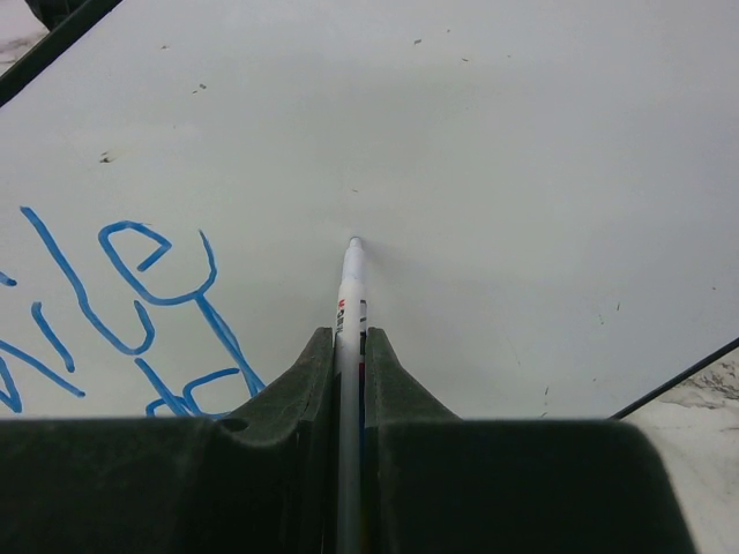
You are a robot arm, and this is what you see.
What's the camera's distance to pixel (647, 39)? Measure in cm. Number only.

17

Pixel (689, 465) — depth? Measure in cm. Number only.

27

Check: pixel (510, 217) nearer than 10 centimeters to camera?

nope

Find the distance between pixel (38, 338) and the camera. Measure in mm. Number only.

182

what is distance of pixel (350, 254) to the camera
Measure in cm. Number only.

18

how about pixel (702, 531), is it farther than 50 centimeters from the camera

nope

